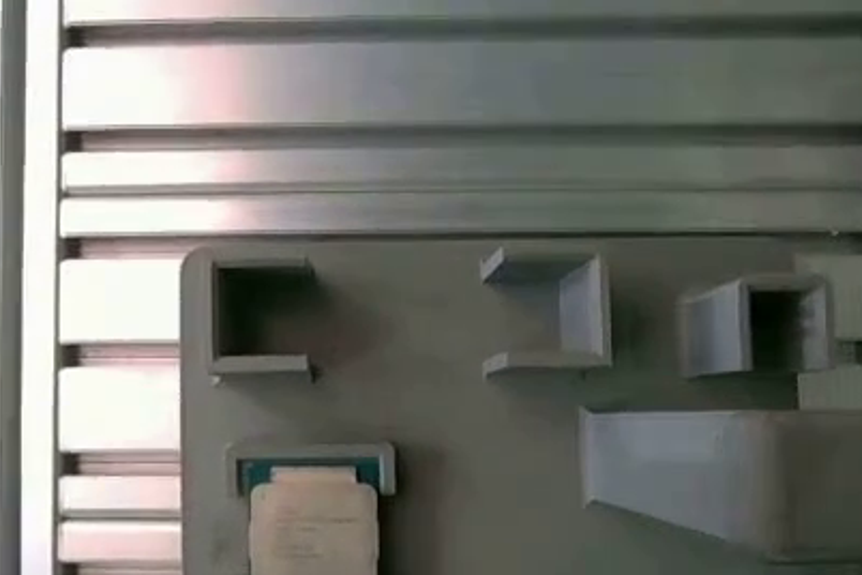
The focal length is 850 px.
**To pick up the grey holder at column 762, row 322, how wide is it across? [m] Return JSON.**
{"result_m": 0.047}

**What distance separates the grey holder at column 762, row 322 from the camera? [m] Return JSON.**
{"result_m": 0.285}

